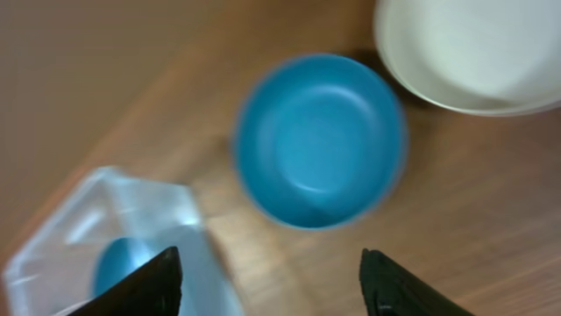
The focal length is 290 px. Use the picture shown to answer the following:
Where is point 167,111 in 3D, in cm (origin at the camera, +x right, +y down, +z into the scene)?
(-19.1, -7.8, 49.3)

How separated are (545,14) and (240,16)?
37.4 centimetres

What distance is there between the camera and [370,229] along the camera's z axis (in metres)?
0.334

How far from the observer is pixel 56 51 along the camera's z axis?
1.297 feet

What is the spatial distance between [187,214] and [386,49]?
33.5 centimetres

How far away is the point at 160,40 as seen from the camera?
0.459 m

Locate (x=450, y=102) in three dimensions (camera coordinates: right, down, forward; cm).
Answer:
(18.5, -5.8, 30.3)

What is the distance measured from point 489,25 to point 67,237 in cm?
66.3

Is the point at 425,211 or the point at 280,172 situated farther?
the point at 280,172

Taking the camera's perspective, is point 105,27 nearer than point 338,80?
No

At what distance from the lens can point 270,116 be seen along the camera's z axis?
15.08 inches

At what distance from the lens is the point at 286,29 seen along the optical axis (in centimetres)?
40.9

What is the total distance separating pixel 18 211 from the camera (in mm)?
650

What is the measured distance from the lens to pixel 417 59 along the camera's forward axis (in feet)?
1.047

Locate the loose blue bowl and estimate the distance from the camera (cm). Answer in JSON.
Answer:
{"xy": [320, 140], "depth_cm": 36.9}

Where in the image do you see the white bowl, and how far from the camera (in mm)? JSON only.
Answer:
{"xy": [474, 53], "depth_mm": 305}

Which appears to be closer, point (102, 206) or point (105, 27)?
point (105, 27)

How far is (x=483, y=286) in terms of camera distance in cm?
28.3

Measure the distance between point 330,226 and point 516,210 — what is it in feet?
0.604
